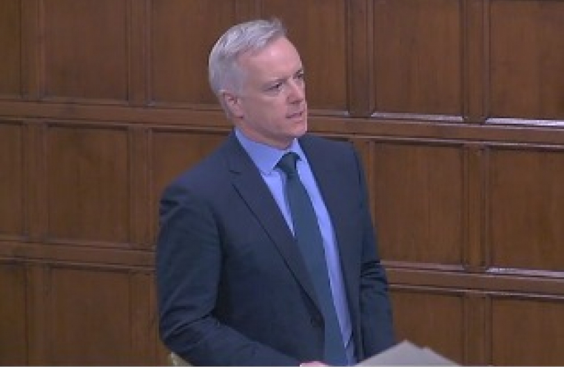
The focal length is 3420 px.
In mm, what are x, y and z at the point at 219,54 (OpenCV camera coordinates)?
(-139, -287, 7574)

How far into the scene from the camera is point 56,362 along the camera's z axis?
13.0 meters

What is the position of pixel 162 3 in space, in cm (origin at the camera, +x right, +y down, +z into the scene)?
(-44, -66, 1251)

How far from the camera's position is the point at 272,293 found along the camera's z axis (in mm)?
7512

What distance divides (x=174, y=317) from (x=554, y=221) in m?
4.44

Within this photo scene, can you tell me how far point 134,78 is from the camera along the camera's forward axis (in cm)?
1266

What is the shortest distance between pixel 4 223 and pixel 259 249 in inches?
228

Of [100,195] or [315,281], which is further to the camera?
[100,195]

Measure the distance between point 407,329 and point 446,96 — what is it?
2.96ft

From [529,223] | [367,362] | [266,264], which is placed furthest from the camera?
[529,223]

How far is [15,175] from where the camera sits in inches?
514

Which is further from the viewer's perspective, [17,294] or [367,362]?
[17,294]

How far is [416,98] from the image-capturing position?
12.0 meters

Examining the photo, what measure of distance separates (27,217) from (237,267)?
5.69m

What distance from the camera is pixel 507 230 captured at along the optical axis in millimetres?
11828

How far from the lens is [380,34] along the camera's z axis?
12.0m

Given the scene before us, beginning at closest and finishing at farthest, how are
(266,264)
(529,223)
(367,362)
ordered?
(367,362) < (266,264) < (529,223)

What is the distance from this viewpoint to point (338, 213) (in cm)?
780

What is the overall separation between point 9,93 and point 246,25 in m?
5.47

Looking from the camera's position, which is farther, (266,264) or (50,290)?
(50,290)

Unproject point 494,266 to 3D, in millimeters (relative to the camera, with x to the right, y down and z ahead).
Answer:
(740, 290, 11914)

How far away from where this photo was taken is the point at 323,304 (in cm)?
759

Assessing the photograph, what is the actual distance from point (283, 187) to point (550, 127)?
4.01m
